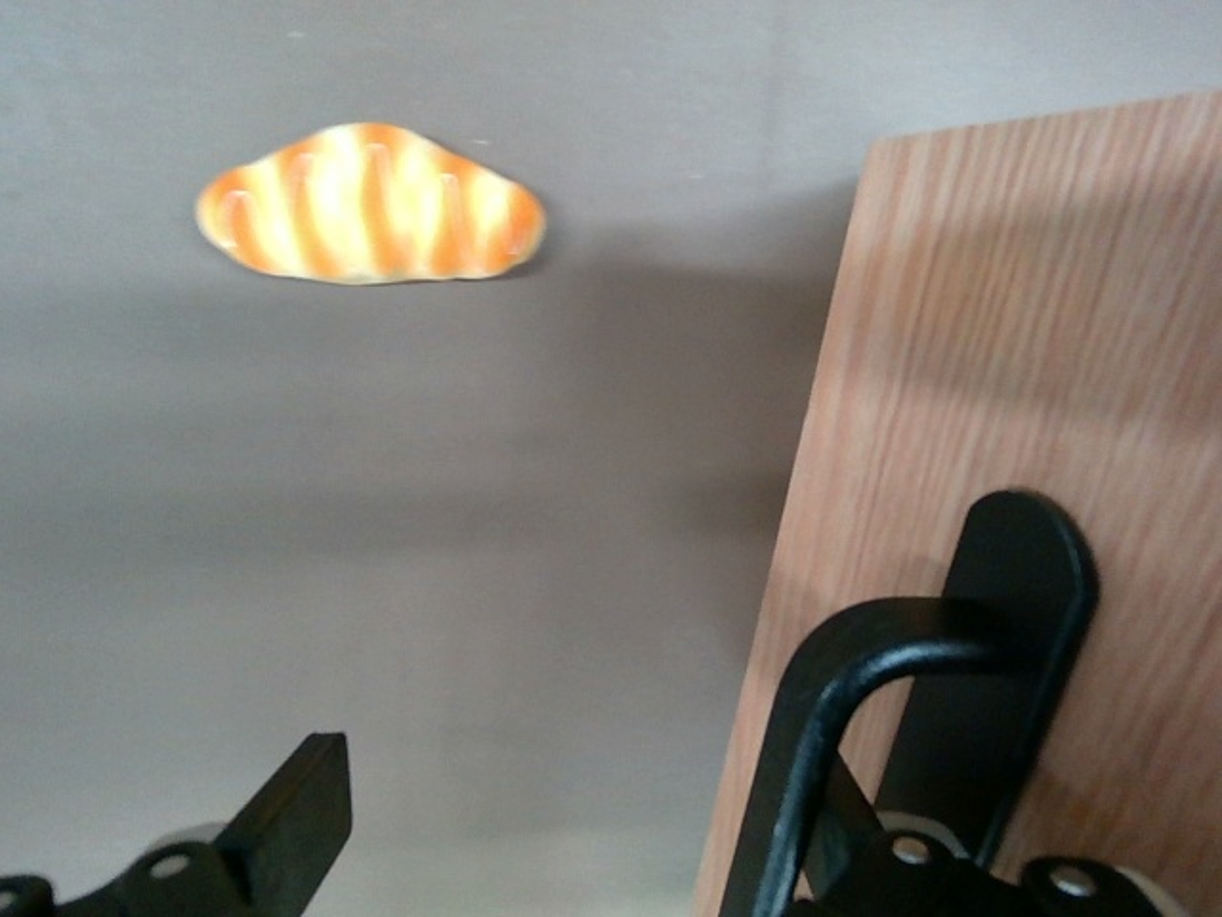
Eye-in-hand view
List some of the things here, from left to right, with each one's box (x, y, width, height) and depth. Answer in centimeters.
toy bread loaf: [197, 122, 349, 163]; 28.9 cm
wooden board with black handle: [695, 94, 527, 823]; 13.8 cm

